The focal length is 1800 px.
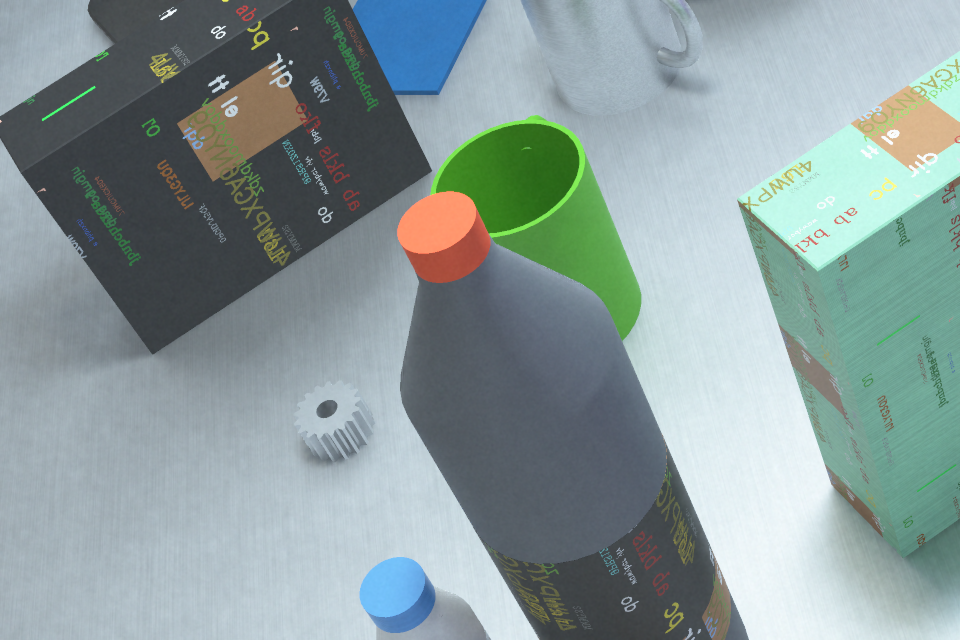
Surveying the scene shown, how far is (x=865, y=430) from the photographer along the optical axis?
0.782 meters

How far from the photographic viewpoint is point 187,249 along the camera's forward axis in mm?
1094

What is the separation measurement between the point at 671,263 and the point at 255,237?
0.262 metres

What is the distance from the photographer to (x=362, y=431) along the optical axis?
39.98 inches

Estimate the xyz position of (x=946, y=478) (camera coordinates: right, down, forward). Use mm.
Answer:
(215, 73, 833)

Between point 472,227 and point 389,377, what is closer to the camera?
point 472,227

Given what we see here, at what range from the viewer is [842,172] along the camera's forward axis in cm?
73.8

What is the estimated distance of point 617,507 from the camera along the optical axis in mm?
711

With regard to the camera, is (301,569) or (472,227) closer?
(472,227)

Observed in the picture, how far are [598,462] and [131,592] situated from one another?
0.405 metres

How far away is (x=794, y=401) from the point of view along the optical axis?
93.6 centimetres

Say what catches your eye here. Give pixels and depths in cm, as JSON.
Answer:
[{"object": "gear", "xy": [334, 421], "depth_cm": 100.5}]

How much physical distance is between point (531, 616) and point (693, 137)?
1.336ft

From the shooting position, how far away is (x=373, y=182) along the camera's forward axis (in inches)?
44.61

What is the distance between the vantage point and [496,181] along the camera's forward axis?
3.297ft

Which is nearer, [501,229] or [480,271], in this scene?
[480,271]

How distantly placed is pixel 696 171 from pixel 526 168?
0.124 metres

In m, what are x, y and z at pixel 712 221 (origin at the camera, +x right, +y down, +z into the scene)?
(0.134, -0.057, 1.040)
